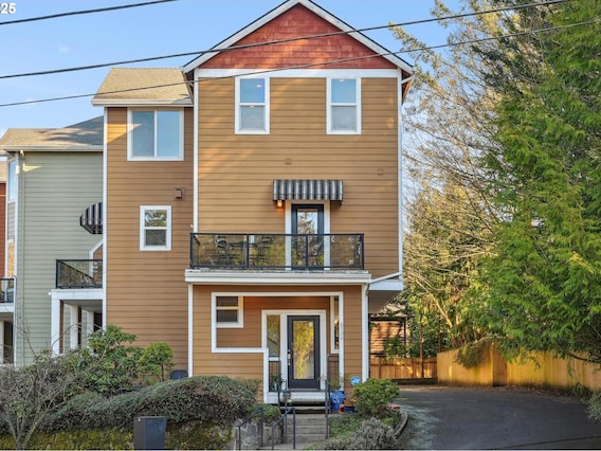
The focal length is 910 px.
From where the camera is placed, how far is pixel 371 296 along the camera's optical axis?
85.3ft

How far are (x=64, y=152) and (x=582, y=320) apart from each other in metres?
18.6

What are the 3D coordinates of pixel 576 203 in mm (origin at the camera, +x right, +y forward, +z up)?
(4809, 15847, 379)

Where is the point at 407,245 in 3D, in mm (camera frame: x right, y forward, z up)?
(3958, 33509, -721)

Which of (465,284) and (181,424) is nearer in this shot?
(181,424)

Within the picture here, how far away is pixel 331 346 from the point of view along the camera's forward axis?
79.8ft

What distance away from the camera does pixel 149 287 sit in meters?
25.6

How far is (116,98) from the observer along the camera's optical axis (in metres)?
25.7

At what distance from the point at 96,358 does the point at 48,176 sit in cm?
966

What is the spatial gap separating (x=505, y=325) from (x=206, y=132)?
10.7 m

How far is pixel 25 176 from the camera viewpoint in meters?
29.0

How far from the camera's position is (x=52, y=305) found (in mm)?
26511

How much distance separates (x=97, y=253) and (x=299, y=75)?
30.2 ft

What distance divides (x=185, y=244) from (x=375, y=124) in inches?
251

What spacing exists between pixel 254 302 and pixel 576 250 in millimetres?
11088

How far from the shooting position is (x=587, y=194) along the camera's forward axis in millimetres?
16127

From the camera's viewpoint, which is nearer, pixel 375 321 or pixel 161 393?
pixel 161 393

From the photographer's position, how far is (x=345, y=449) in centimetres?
1754

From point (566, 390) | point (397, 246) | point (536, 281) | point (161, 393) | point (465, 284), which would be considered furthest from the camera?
point (465, 284)

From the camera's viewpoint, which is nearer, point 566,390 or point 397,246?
point 397,246

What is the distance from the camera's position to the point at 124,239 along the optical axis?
1012 inches

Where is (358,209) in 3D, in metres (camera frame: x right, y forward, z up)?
(1.54, 24.29, 0.44)

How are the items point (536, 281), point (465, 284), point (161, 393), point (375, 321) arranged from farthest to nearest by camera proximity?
point (375, 321) > point (465, 284) > point (161, 393) > point (536, 281)
